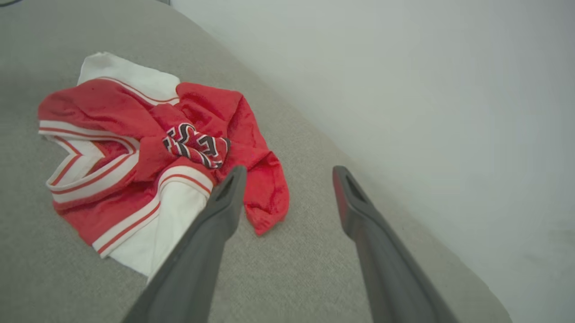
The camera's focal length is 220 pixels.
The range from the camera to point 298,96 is 26.5 in.
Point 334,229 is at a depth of 11.9 in.
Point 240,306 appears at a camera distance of 8.3 in.
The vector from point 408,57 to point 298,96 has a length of 12.1 in.
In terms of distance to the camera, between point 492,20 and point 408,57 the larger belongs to point 408,57.
